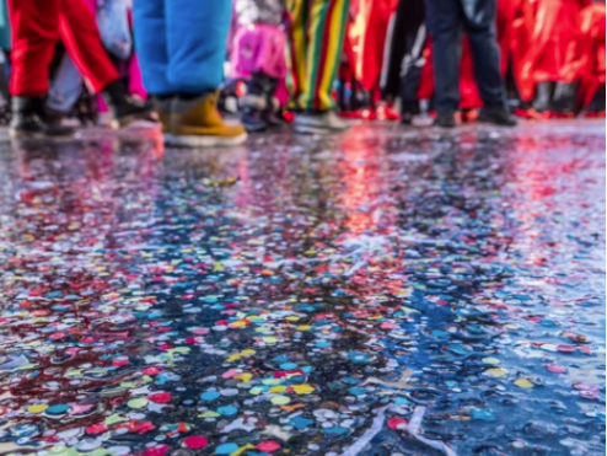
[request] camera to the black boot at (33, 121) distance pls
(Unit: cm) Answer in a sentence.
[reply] Seen from the camera, the black boot at (33, 121) lies at a depth of 446 cm.
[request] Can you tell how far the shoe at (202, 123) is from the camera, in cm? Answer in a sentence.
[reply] From where the picture was taken, the shoe at (202, 123) is about 381 cm away.
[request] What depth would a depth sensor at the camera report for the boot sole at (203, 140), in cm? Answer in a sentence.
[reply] The camera is separated from the boot sole at (203, 140) by 383 cm.
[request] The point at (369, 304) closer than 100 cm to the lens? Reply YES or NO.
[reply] NO
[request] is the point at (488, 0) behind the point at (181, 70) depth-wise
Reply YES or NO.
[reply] YES
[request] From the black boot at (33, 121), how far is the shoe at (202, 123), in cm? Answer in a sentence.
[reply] From the black boot at (33, 121) to the shoe at (202, 123) it is 94 cm.
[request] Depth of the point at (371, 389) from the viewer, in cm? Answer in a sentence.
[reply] The point at (371, 389) sits 194 cm from the camera.
